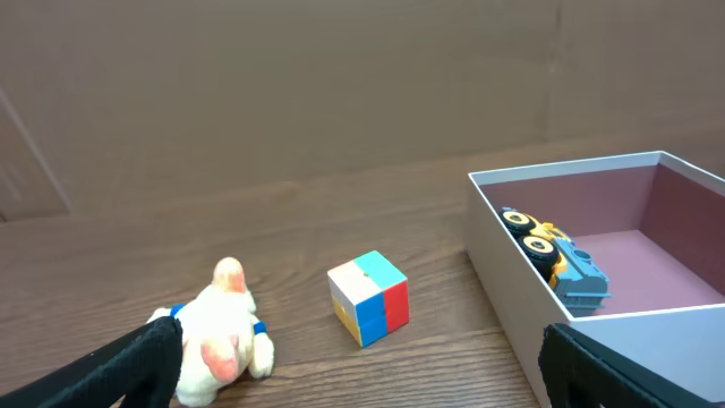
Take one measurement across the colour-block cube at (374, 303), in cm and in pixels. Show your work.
Physical size: about 6.6 cm
Endpoints: (353, 260), (389, 332)
Apparent size = sqrt((389 - 353)^2 + (332 - 260)^2) = 80 px
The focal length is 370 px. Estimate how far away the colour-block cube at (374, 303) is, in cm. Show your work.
Distance = focal length * physical size / apparent size = 370 * 6.6 / 80 = 30.5 cm
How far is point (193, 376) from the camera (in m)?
0.246
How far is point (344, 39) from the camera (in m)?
0.521
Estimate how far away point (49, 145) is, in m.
0.537
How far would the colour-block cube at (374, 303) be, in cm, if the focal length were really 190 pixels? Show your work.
Distance = focal length * physical size / apparent size = 190 * 6.6 / 80 = 15.7 cm
